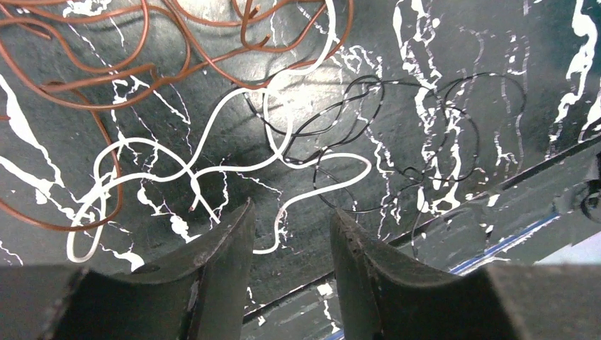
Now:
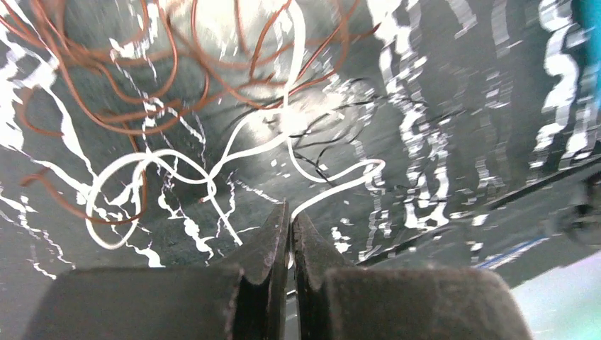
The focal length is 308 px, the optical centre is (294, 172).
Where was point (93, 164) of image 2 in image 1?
[53, 154]
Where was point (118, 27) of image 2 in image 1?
out of view
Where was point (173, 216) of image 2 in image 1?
[157, 212]
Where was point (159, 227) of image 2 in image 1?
[141, 226]
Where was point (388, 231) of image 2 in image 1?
[397, 217]
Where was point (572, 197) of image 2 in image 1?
[584, 173]
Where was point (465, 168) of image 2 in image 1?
[483, 144]
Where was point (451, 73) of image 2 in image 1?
[469, 36]
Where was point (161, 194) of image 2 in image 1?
[141, 187]
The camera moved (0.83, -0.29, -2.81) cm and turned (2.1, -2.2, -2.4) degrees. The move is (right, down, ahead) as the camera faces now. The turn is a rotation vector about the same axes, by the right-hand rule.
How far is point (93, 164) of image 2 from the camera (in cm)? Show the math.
Same point in image 1: (53, 154)
Lens distortion: small
Corrected for the turn = (53, 154) rotated by (-2.1, 2.2, 2.4) degrees = (73, 156)
Shift in x = 73 − 93 = -20 px
Pixels from centre = 73 − 294 = -221 px
Depth = (focal length × move right − pixels from centre × move ahead) ÷ shift = (308 × 0.83 − (-221) × (-2.81)) ÷ (-20) = (255.64 − 621.01) ÷ (-20) = -365.37 ÷ (-20) = 18.3 cm
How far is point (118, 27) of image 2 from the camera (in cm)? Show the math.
Same point in image 1: out of view, so can't triangulate
Estimated depth ≈ 15.3 cm
